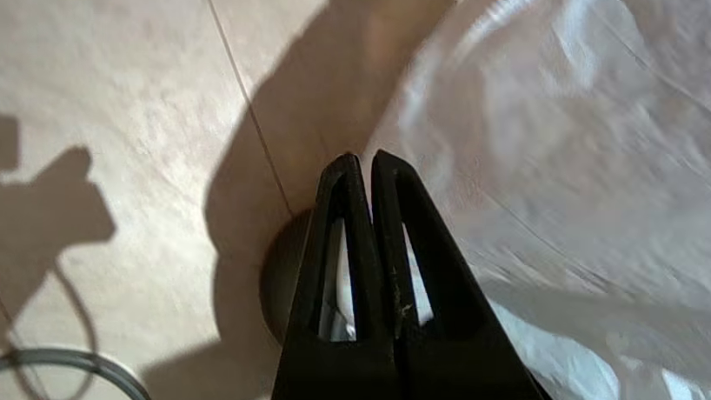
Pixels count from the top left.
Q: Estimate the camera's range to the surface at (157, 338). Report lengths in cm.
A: Maybe 60 cm.
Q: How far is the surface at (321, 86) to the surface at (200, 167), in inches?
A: I'd say 7 in.
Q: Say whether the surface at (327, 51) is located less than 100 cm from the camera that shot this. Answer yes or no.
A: Yes
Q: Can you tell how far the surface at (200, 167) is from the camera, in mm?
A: 617 mm, roughly.
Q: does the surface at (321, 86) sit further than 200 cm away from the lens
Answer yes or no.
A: No
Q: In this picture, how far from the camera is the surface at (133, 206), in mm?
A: Estimated at 587 mm.
